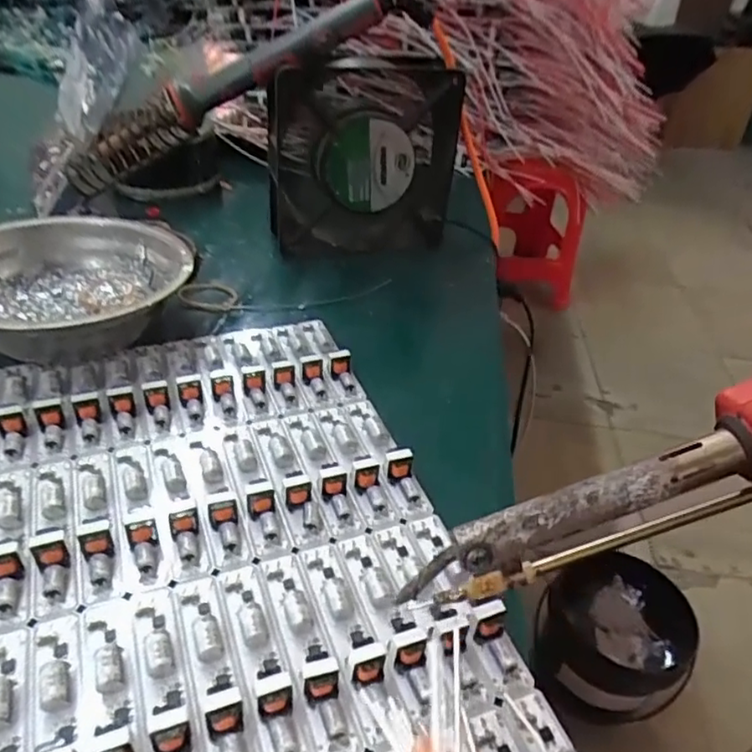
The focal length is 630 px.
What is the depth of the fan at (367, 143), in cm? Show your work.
Opposite edges: (267, 152), (456, 152)
Actual size ~ 13.0 cm
Apparent size = 456 - 267 = 189 px
Depth = focal length * actual size / apparent size = 630 * 13.0 / 189 = 43.3 cm
